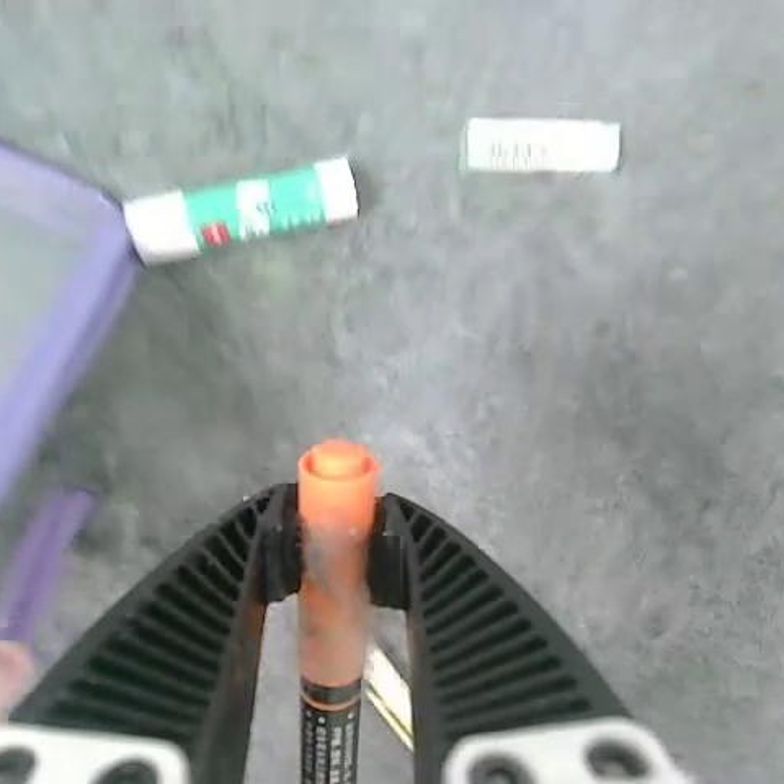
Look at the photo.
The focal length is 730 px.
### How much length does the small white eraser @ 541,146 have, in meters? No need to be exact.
~0.07 m

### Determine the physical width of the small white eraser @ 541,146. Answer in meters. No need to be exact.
~0.02 m

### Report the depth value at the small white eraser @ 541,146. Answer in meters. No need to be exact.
~0.31 m

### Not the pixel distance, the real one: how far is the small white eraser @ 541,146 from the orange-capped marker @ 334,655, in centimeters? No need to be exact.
~24 cm

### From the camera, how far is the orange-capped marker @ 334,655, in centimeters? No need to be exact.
~14 cm

